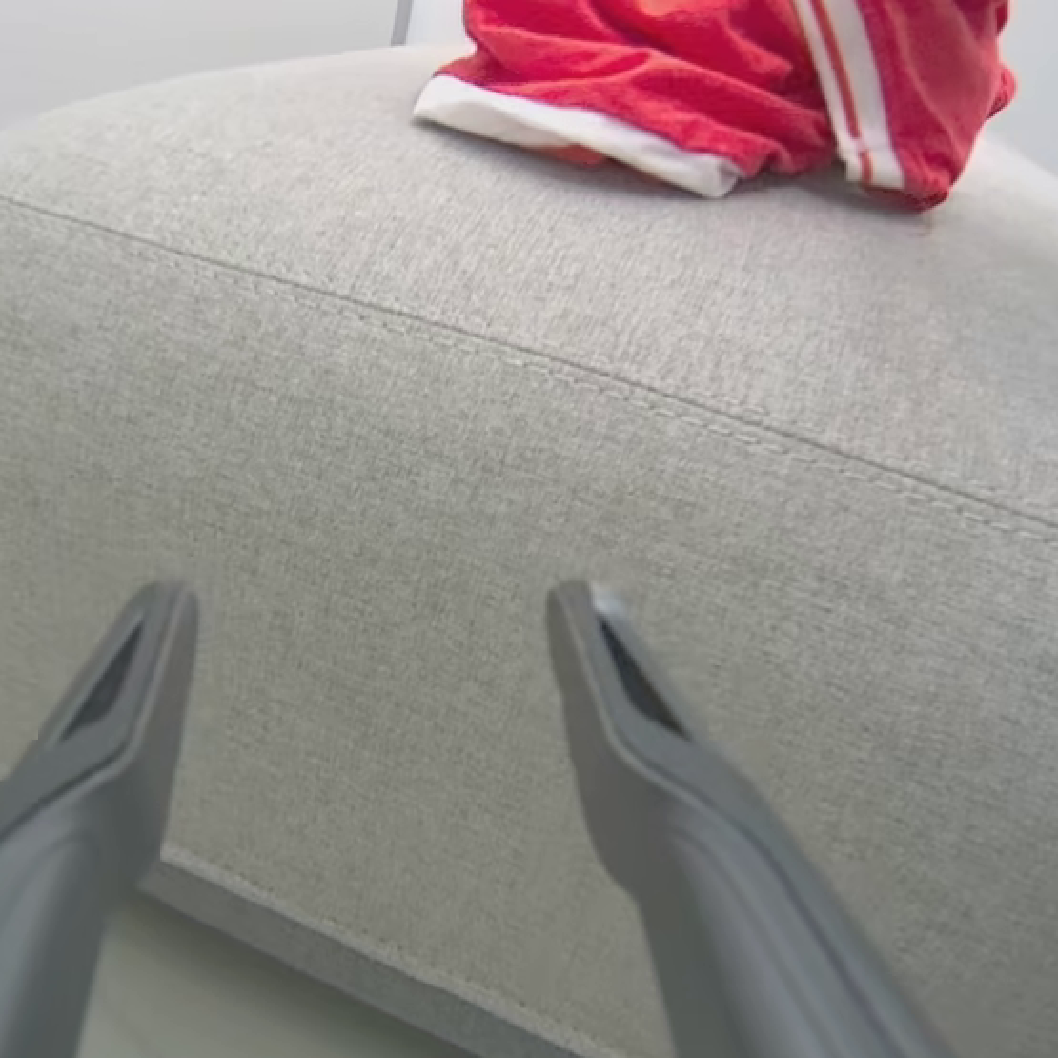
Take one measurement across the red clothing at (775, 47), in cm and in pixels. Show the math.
True size ≈ 17.1 cm
Endpoints: (471, 47), (999, 47)
Apparent size = 999 - 471 = 528 px
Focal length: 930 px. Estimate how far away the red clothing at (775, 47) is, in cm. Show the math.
Distance = focal length × true size / apparent size = 930 × 17.1 / 528 = 30.1 cm
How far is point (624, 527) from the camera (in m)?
0.230
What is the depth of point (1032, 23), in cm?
104.6
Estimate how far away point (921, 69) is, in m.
0.288
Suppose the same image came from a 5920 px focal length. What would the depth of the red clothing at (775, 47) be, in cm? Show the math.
Distance = focal length × true size / apparent size = 5920 × 17.1 / 528 = 191.7 cm
